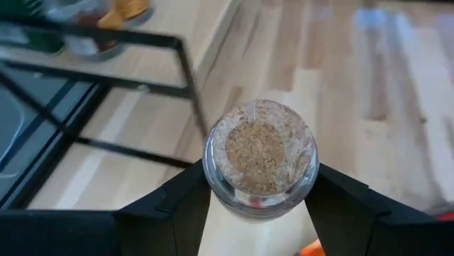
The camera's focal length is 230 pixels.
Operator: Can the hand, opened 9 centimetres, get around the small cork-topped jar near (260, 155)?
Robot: yes
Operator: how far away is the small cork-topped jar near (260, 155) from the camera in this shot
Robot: 7.6 centimetres
